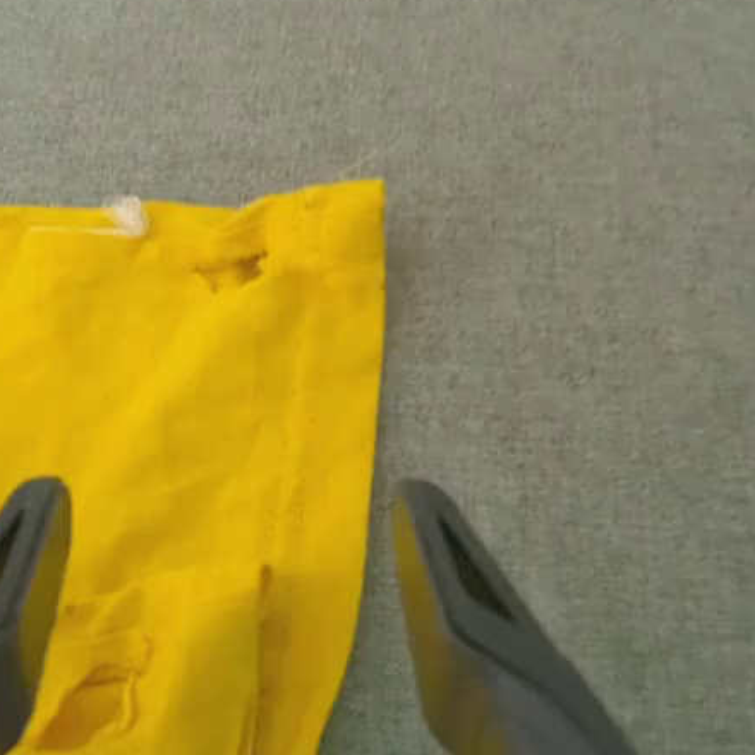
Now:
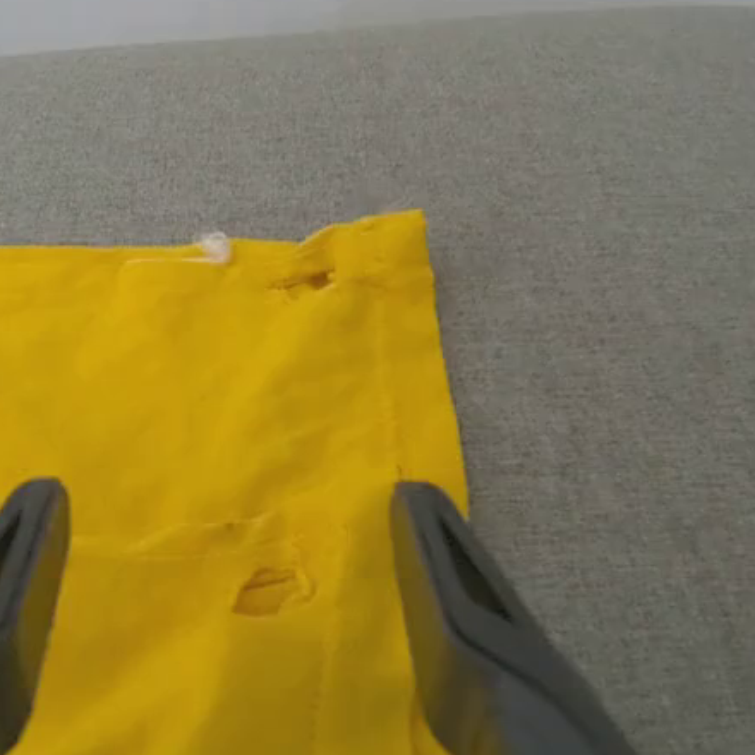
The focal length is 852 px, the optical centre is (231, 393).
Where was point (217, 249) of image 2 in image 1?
[130, 219]
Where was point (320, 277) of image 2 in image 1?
[249, 263]
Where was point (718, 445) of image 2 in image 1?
[709, 538]
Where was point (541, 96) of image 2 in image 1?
out of view
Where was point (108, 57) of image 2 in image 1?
out of view
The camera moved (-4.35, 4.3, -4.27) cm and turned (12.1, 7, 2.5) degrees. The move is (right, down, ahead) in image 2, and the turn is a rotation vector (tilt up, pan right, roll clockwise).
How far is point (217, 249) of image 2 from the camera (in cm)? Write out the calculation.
Match in image 1: (130, 219)
Lens distortion: small
Without the rotation = (130, 219) rotated by (-12.1, -7, -2.5) degrees = (21, 406)
Shift in x = 21 - 217 = -196 px
Pixels from centre = 21 - 231 = -210 px
Depth = (focal length * move right - pixels from centre * move ahead) / shift = (852 * (-4.35) - (-210) * (-4.27)) / (-196) = (-3706.2 - 896.7) / (-196) = -4602.9 / (-196) = 23.5 cm
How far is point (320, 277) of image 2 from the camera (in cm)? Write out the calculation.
Match in image 1: (249, 263)
Lens distortion: small
Without the rotation = (249, 263) rotated by (-12.1, -7, -2.5) degrees = (143, 446)
Shift in x = 143 - 320 = -177 px
Pixels from centre = 143 - 231 = -88 px
Depth = (focal length * move right - pixels from centre * move ahead) / shift = (852 * (-4.35) - (-88) * (-4.27)) / (-177) = (-3706.2 - 375.76) / (-177) = -4081.96 / (-177) = 23.1 cm
